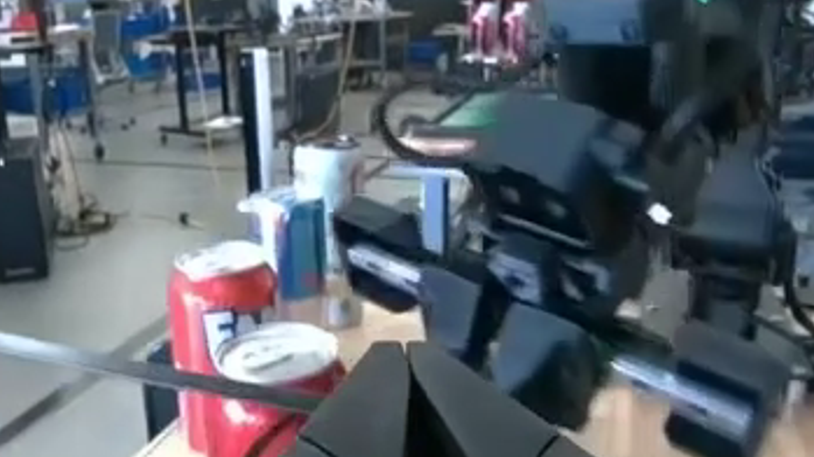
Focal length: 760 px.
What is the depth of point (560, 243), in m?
0.268
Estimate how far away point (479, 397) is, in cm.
8.5
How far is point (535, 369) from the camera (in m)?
0.263
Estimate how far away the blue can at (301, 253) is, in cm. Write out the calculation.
Physical size: about 8.1 cm
Edges: (274, 190), (319, 295)
Size in the image = sqrt((319 - 274)^2 + (295 - 190)^2) = 114 px
Distance = focal length * physical size / size in the image = 760 * 8.1 / 114 = 54.0 cm
